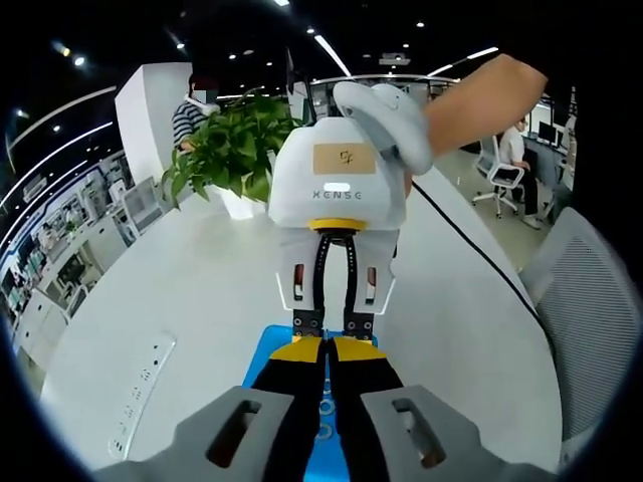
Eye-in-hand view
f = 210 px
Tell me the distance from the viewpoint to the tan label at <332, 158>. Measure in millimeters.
Looks like 80 mm.
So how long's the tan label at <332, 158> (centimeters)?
Around 2.5 cm, longest side.
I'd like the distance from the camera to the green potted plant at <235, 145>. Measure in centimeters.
38.6 cm.
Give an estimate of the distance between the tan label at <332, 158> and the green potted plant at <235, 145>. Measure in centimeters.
About 39.9 cm.
